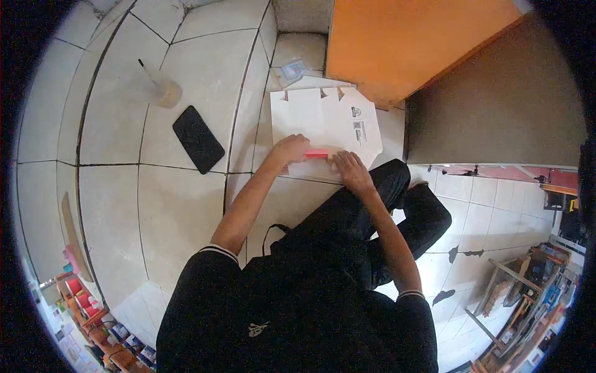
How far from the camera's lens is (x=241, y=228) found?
350 millimetres

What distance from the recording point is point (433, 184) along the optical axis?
1.051m

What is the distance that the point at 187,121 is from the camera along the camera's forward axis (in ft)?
1.266

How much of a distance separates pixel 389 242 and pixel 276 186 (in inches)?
14.83

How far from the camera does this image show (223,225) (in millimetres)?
345

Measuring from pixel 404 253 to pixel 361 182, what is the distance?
223 millimetres

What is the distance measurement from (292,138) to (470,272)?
1.926 meters

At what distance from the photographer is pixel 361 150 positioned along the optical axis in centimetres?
57.6

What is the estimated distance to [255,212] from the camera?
376 millimetres

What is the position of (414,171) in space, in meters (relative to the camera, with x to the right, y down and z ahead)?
(0.760, -0.109, 1.125)

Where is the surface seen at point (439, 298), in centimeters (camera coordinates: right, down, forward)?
(117.9, 95.0, 109.4)

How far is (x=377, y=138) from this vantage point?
573mm

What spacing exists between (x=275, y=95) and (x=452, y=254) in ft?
5.162

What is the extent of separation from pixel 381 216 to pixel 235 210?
34.2 centimetres

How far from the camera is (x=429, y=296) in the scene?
1.117m

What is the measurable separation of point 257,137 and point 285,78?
23.6cm

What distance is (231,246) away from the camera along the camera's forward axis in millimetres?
334

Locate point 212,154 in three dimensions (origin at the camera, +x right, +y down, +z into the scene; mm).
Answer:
(-204, -77, 396)
